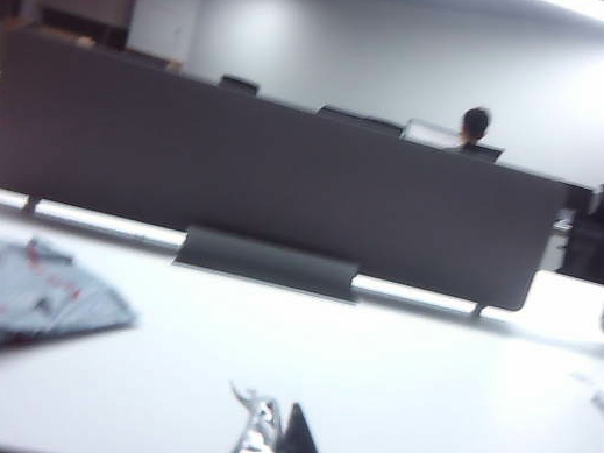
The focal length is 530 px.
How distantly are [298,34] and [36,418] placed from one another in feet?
19.986

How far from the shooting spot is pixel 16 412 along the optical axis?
541mm

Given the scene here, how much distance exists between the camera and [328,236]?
1.152 metres

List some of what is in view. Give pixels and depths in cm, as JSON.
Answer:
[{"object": "white table", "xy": [414, 387], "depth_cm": 80.3}, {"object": "grey divider screen", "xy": [262, 182], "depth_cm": 110.2}, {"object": "folded striped cloth", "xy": [30, 291], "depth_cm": 71.4}]

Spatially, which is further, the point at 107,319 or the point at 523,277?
the point at 523,277

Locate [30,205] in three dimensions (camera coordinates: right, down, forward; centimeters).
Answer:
(-54.6, -4.3, 110.5)

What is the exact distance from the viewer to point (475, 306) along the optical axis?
4.102ft

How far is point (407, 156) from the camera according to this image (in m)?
1.121

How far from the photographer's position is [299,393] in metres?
0.704

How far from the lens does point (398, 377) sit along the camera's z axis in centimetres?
82.2

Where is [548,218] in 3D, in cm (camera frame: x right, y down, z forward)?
(56.1, -1.8, 117.7)

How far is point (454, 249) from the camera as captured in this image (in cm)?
118.8

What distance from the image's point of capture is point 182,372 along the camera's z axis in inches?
26.90

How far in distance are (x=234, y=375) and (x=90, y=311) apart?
0.708 ft

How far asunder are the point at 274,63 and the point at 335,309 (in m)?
5.627

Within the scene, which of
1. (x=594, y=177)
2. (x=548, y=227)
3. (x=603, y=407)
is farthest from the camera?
(x=594, y=177)

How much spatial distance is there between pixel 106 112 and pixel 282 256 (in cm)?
44.9

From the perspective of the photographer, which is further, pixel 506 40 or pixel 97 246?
pixel 506 40
